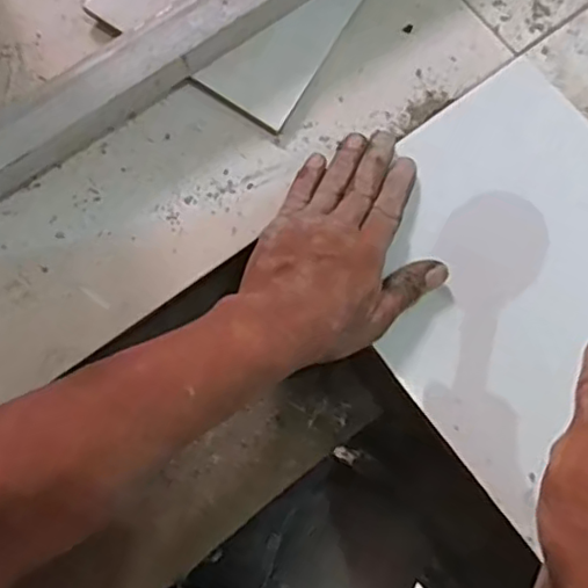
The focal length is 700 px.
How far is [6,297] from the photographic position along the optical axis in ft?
1.421

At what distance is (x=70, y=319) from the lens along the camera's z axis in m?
0.437

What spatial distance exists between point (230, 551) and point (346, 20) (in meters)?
0.384

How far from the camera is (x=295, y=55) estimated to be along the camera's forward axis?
0.490 meters

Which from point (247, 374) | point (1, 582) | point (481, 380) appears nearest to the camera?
point (1, 582)

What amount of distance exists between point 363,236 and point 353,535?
212 mm

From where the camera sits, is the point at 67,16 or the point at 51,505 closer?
the point at 51,505

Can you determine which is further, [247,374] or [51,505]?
[247,374]

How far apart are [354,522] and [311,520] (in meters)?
0.030

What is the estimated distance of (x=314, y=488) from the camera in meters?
0.520

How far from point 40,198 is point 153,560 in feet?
0.832

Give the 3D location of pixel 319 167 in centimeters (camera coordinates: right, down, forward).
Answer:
(1.4, -8.6, 47.5)

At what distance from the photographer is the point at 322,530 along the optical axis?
19.81 inches

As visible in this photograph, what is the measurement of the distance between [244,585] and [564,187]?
333 millimetres

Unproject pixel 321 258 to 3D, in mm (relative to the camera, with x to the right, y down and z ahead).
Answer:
(14, -22, 422)

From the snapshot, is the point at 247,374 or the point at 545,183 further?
the point at 545,183

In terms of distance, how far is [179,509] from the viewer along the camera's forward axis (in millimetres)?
469

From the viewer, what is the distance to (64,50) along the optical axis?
0.480 metres

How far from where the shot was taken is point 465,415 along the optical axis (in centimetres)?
45.8

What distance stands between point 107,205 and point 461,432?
0.270 meters

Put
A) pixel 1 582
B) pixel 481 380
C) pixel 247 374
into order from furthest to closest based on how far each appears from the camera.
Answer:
pixel 481 380 > pixel 247 374 > pixel 1 582

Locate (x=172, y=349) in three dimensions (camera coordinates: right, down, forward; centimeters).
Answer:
(-6.8, 3.0, 37.5)

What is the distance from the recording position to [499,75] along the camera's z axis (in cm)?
50.5
